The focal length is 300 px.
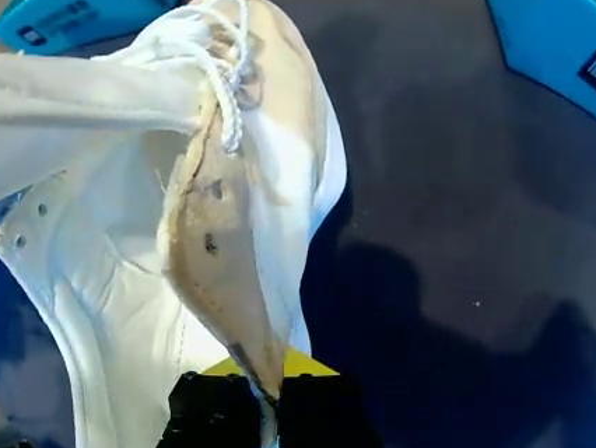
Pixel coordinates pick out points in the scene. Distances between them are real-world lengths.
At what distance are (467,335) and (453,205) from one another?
0.337 feet

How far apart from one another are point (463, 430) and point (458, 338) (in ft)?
0.29

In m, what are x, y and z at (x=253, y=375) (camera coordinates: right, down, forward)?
(-0.013, 0.046, 0.080)

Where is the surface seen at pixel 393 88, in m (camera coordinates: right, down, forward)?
(0.087, -0.120, 0.233)

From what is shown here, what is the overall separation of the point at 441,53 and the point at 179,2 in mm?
331

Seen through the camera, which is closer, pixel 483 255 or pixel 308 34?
pixel 483 255

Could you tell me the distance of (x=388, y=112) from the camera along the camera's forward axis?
0.23m

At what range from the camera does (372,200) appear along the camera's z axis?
219 millimetres

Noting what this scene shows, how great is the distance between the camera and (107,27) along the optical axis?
273 mm

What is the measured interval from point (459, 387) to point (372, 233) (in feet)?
0.48

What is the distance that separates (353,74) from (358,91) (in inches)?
0.78

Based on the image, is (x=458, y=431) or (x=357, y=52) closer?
(x=458, y=431)

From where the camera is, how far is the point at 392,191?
0.717ft

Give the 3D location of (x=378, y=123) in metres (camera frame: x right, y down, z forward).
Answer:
(0.068, -0.083, 0.229)

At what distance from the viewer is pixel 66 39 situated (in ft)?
0.94

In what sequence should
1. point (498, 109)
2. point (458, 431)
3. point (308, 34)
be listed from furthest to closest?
point (308, 34) → point (498, 109) → point (458, 431)

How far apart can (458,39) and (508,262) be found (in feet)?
0.75

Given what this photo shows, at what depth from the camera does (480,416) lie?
0.18 metres

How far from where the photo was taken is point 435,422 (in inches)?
7.12

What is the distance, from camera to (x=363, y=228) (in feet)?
0.71

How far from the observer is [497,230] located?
20.3 centimetres

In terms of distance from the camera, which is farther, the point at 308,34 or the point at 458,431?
the point at 308,34

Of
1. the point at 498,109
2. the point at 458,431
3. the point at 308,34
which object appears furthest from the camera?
the point at 308,34
